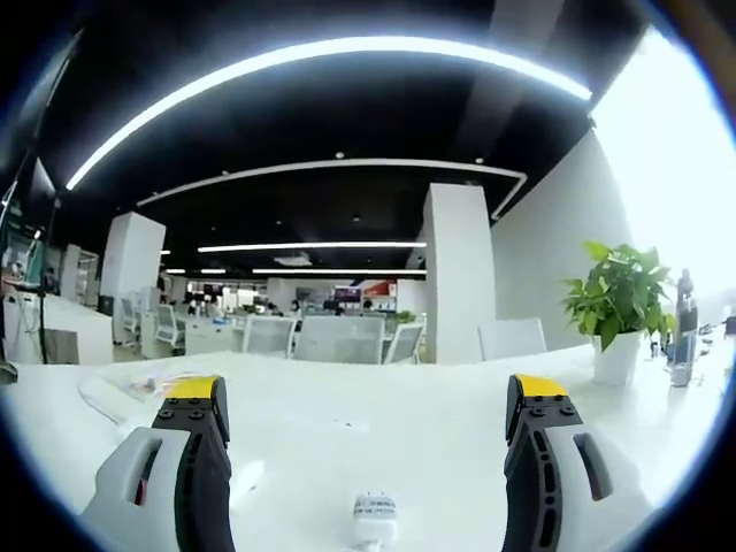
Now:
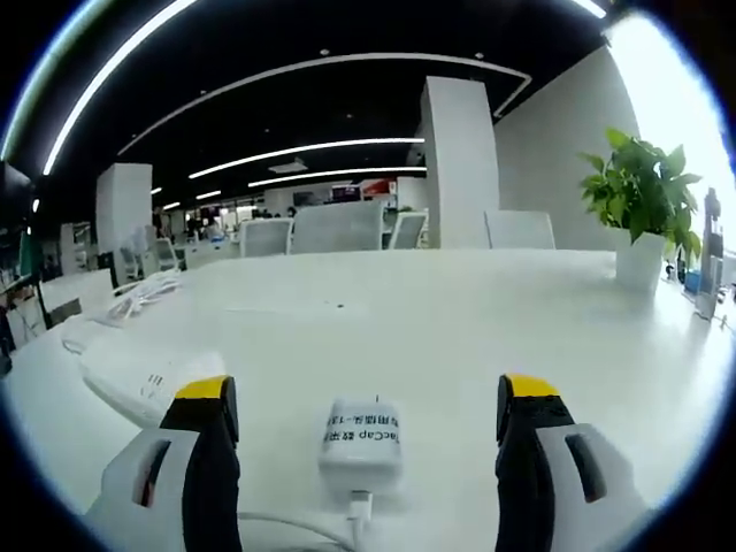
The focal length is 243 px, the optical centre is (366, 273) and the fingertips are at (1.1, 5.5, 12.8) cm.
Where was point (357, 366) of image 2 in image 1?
[364, 471]
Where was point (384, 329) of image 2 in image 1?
[386, 444]
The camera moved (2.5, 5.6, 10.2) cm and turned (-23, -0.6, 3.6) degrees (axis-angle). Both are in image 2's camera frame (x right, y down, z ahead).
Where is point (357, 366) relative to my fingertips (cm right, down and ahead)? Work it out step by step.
Match in image 1: (364, 471)
Lens distortion: too large to triangulate
Depth by eye ≈ 22.8 cm
Right of the camera ≈ -0.9 cm
Down from the camera ≈ 9.2 cm
Offset = (right, down, depth) - fingertips = (-0.9, 9.2, 22.8) - (1.1, 5.5, 12.8) = (-2.0, 3.7, 10.0) cm
Between the fingers? no
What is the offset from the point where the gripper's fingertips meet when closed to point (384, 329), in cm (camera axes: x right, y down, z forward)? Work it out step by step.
Match in image 1: (386, 444)
Lens distortion: too large to triangulate
Depth by eye ≈ 30.6 cm
Right of the camera ≈ 2.3 cm
Down from the camera ≈ 7.2 cm
Offset = (right, down, depth) - fingertips = (2.3, 7.2, 30.6) - (1.1, 5.5, 12.8) = (1.2, 1.7, 17.8) cm
Between the fingers? no
